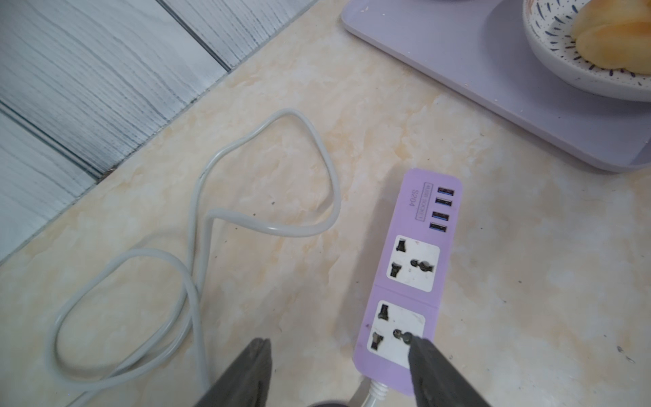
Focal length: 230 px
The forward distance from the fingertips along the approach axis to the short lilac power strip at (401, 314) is 0.041m.
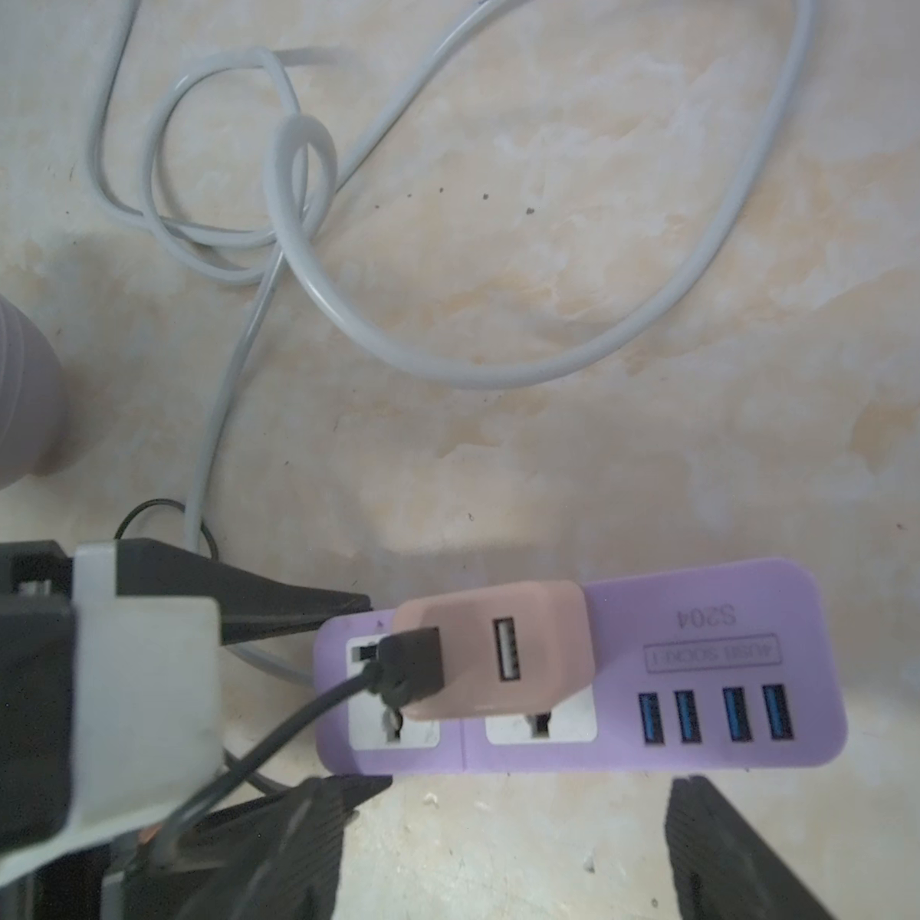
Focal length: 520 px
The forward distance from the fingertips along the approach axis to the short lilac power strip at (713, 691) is 0.030m.
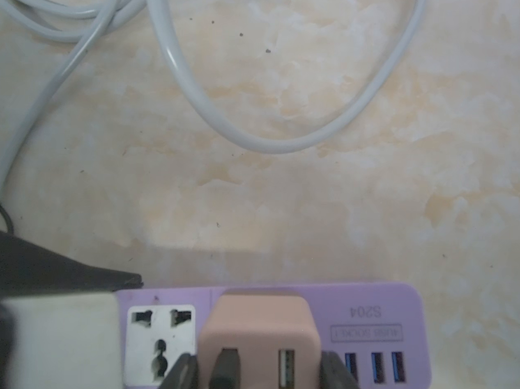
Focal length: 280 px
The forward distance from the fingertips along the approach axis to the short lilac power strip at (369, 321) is 0.023m.
